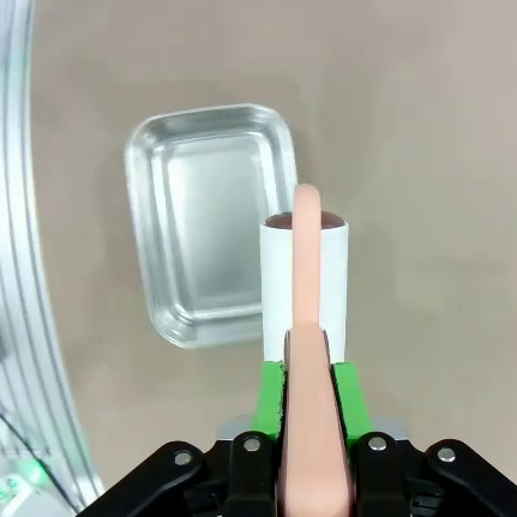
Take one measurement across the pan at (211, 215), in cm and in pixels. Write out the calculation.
Actual size ≈ 18.8 cm
Edges: (202, 109), (233, 342)
Apparent size = √((233 - 202)² + (342 - 109)²) = 235 px
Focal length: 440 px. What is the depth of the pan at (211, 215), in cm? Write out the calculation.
Distance = focal length · actual size / apparent size = 440 · 18.8 / 235 = 35.2 cm
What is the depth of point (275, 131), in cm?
33.6
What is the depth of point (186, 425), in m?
0.404
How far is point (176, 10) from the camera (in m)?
0.342
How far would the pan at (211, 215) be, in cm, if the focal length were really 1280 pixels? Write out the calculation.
Distance = focal length · actual size / apparent size = 1280 · 18.8 / 235 = 102.4 cm
